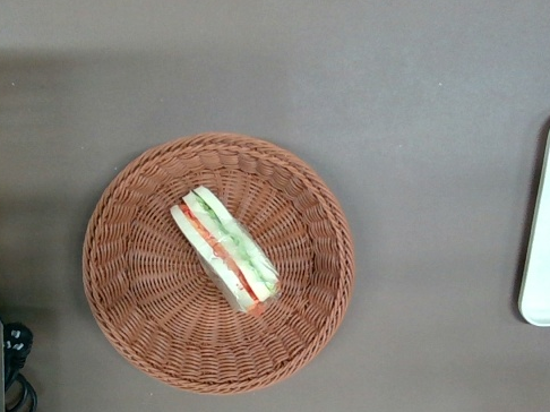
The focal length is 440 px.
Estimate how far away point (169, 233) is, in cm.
50.2
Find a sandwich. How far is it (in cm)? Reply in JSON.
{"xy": [226, 249], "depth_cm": 42.3}
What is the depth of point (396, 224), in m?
0.519
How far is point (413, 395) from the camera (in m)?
0.583
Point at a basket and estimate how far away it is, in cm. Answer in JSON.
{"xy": [136, 317], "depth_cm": 52.1}
